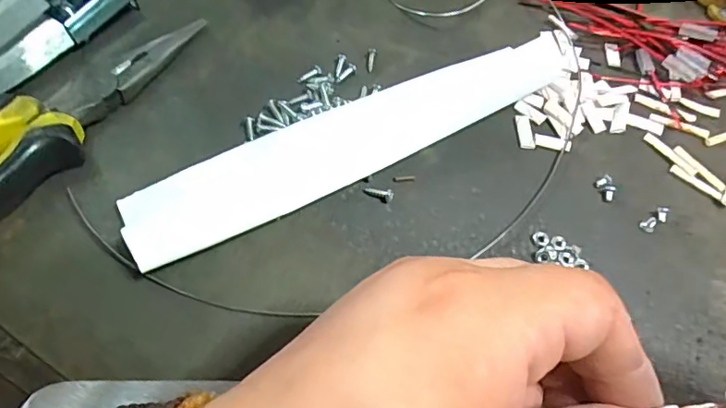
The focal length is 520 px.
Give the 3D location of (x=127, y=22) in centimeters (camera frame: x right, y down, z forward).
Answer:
(-13.5, -10.4, 29.8)

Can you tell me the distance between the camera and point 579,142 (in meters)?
0.271

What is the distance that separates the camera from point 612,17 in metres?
0.309

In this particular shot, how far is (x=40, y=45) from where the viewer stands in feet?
0.880

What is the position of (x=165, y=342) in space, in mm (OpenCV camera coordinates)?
(-82, 58, 217)

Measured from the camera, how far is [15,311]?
0.698 feet

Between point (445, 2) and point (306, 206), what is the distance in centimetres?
17.3

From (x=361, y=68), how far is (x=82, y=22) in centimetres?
15.0

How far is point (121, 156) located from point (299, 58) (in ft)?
0.354

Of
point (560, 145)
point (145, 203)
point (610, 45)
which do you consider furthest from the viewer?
point (610, 45)

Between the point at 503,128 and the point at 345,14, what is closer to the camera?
the point at 503,128

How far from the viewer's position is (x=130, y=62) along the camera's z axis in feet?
0.889

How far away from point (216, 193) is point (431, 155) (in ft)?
0.345

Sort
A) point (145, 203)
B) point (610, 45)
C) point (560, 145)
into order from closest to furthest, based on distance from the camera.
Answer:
point (145, 203) < point (560, 145) < point (610, 45)

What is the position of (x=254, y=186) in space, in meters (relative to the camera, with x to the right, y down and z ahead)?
(-0.050, -0.008, 0.238)

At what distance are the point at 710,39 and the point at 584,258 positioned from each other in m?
0.167

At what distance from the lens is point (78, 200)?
0.764 ft

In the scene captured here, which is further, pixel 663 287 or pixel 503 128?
pixel 503 128

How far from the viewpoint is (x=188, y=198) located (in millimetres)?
229

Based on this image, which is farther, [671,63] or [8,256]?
[671,63]

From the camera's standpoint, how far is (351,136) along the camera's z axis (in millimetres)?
259

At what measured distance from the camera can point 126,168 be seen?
0.818ft
